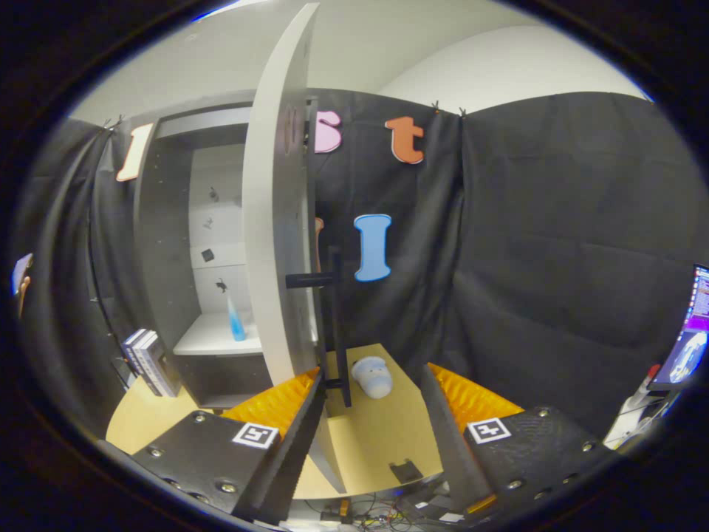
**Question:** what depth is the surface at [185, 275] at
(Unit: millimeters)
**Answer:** 629mm

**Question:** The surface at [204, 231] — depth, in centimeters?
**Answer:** 70.2cm

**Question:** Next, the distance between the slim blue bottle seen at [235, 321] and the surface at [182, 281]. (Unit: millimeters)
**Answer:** 251mm

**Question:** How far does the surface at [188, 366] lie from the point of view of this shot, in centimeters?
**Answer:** 48.9cm

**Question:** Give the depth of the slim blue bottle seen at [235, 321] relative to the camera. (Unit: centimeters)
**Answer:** 53.8cm

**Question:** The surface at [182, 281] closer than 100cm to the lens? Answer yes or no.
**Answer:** Yes

